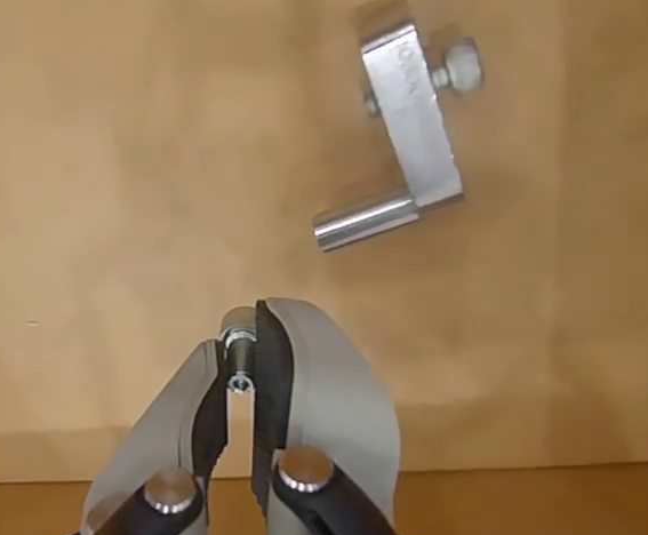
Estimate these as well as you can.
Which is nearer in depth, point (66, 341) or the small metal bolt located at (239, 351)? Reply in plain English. Of the two, point (66, 341) and the small metal bolt located at (239, 351), the one nearest the camera is the small metal bolt located at (239, 351).
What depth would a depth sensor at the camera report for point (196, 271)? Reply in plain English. Along the camera's viewing axis, point (196, 271) is 15.3 cm out.
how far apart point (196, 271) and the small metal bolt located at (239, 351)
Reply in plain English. The Euclidean distance from point (196, 271) to the small metal bolt located at (239, 351) measures 3.8 cm.
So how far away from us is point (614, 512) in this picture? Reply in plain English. In this image, the depth of point (614, 512) is roughly 16.7 cm.
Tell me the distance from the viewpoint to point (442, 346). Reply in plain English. The distance between the lens and point (442, 346) is 16.2 cm.
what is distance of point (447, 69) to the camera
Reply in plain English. The camera's distance to point (447, 69) comes out to 11.4 cm.
